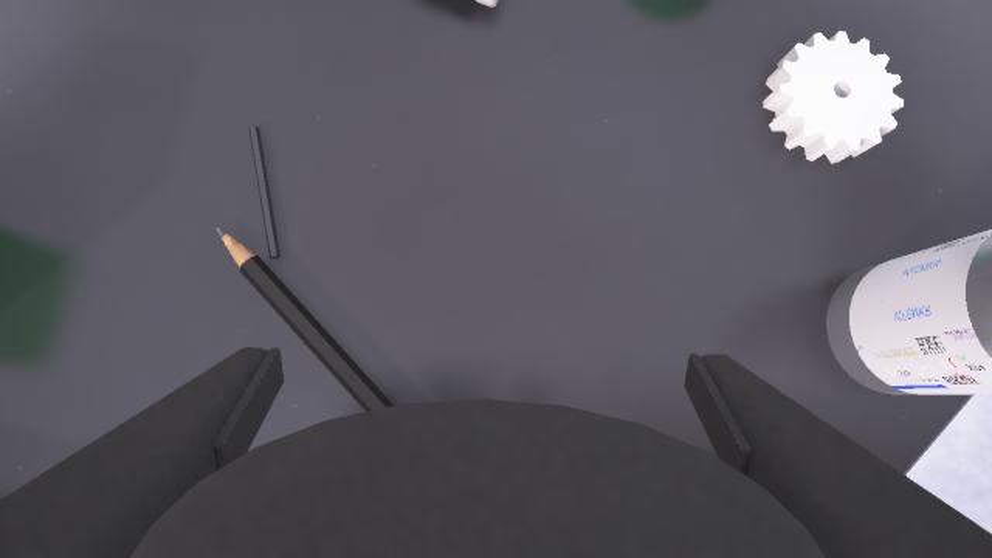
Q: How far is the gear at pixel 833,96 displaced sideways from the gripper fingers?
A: Right 0.134 m.
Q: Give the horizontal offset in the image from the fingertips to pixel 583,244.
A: Right 0.036 m.
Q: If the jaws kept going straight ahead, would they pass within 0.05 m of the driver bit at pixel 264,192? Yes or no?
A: No.
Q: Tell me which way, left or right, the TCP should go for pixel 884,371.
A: Right.
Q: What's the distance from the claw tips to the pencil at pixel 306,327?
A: Roughly 0.130 m.
